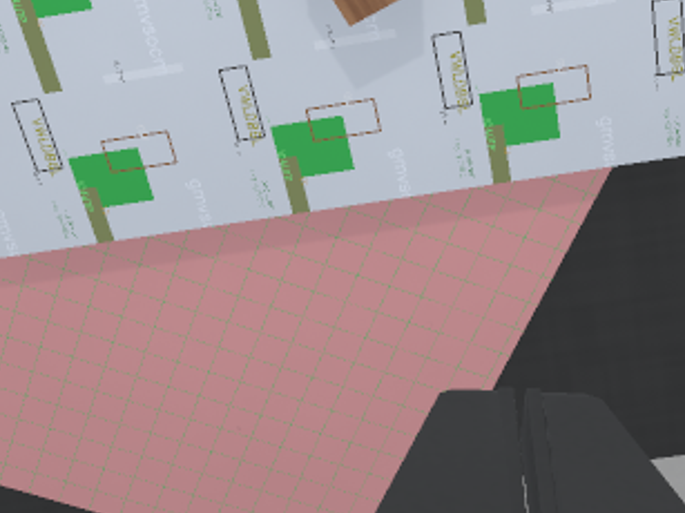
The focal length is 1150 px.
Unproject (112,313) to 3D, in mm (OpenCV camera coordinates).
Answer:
(-68, 17, 352)

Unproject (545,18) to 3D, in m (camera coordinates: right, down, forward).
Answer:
(0.051, -0.059, 0.282)

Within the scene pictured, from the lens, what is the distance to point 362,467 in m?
0.38

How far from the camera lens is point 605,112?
0.29m

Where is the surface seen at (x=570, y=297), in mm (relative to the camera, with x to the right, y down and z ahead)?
(68, 12, 342)

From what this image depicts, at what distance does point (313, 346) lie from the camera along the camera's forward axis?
354 mm

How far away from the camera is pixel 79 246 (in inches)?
13.39

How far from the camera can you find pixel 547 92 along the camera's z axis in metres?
0.29

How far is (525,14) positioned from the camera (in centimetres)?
28.2

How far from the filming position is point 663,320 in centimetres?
34.4

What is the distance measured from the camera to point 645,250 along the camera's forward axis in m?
0.33

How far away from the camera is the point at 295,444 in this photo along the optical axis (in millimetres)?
375
